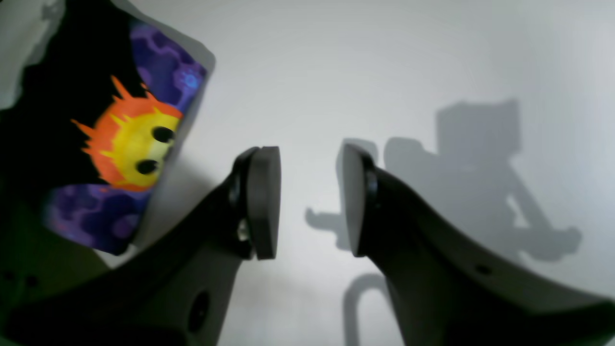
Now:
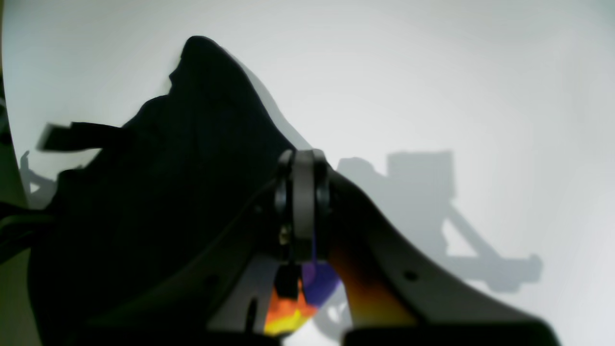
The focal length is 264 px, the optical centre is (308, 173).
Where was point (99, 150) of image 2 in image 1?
[25, 93]
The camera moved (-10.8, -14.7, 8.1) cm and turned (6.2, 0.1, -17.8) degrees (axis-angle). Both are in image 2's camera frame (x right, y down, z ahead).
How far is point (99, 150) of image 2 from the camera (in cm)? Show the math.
In image 1: (25, 93)
Lens distortion: small
With the camera's turn undone = (25, 93) rotated by (-6.2, -0.1, 17.8) degrees = (68, 44)
Disparity in y = 44 - 150 = -106 px
Pixels from centre = 44 - 173 = -129 px
Depth = (focal length * move down - pixels from centre * move ahead) / disparity = (264 * (-14.7) - (-129) * 8.1) / (-106) = (-3880.8 - (-1044.9)) / (-106) = -2835.9 / (-106) = 26.8 cm
